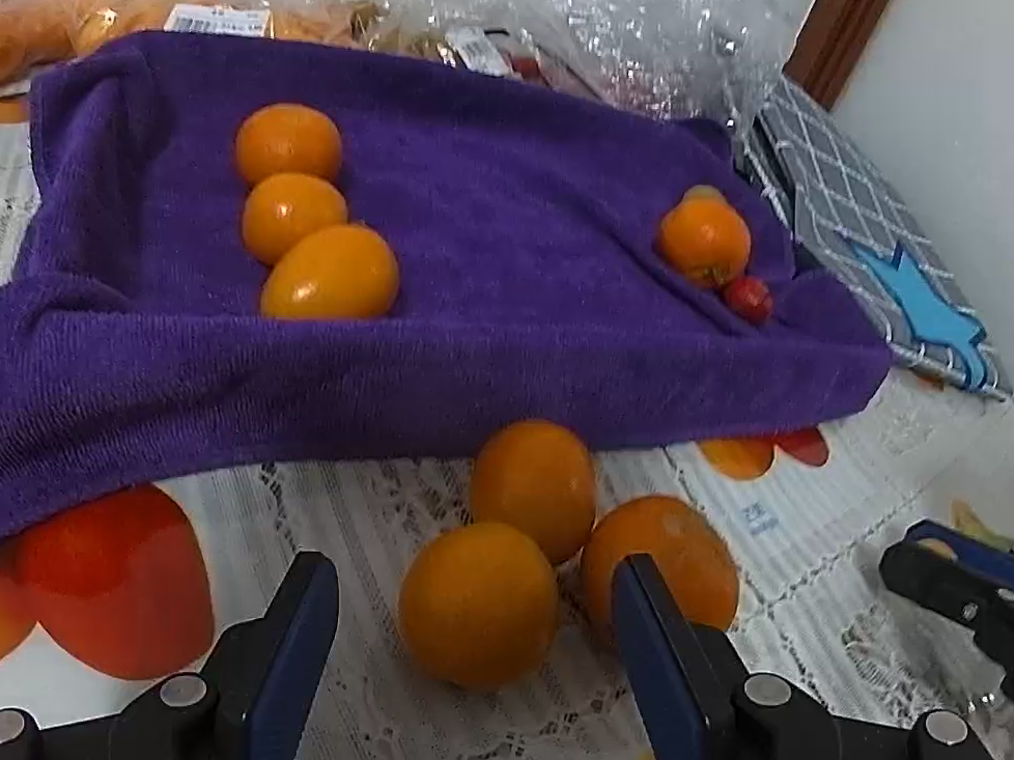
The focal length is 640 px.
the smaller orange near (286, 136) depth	0.206 meters
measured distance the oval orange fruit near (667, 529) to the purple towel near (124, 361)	0.124 meters
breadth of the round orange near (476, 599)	0.032 meters
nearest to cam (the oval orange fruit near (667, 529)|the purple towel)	the purple towel
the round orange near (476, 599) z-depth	0.119 meters
